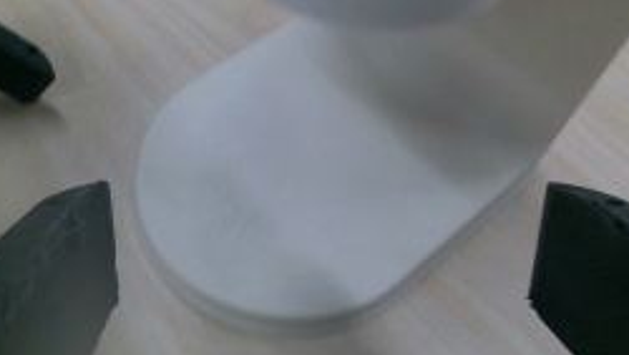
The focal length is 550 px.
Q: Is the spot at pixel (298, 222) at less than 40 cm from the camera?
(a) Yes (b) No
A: (a)
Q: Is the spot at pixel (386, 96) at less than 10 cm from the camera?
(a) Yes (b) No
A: (b)
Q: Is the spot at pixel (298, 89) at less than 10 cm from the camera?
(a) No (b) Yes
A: (a)
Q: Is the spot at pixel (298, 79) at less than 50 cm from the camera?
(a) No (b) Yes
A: (b)
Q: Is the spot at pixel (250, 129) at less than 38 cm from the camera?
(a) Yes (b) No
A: (a)
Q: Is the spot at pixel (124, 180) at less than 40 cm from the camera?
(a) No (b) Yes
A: (b)
